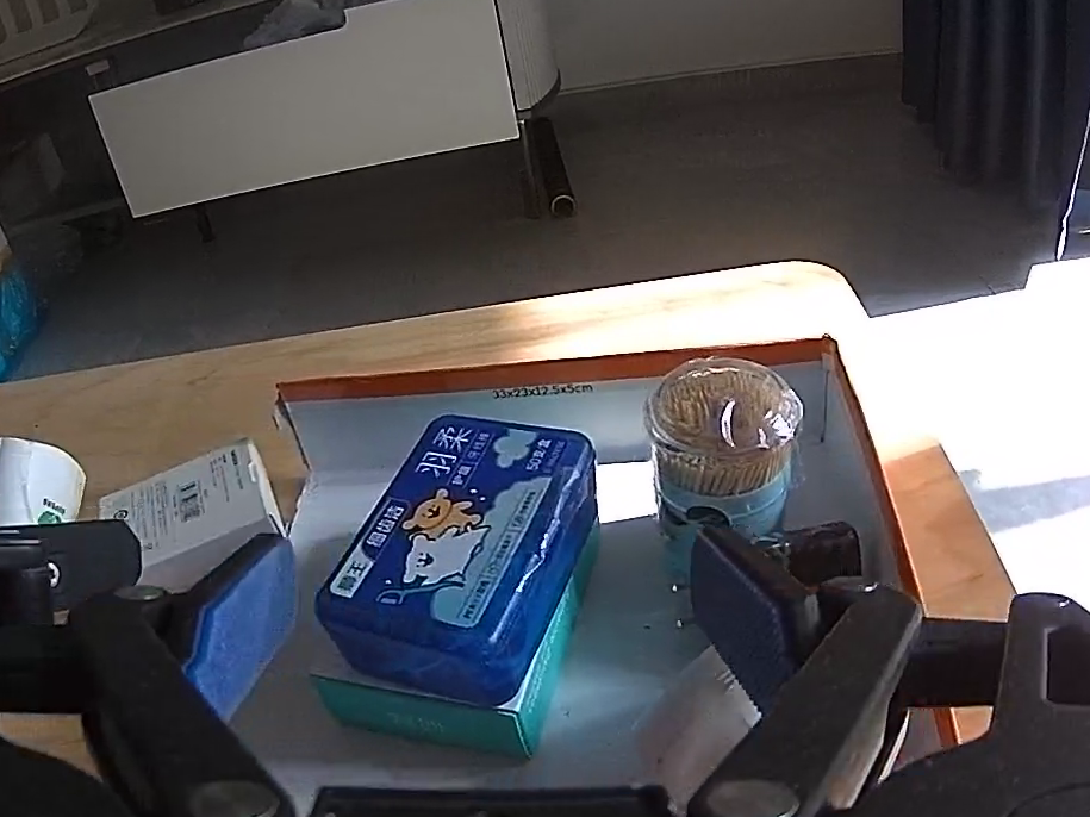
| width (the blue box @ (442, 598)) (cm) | 6.2 |
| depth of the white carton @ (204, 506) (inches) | 13.4 |
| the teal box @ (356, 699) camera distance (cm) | 25.5 |
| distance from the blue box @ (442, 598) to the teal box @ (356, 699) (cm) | 5.5 |
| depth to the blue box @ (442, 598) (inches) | 9.1 |
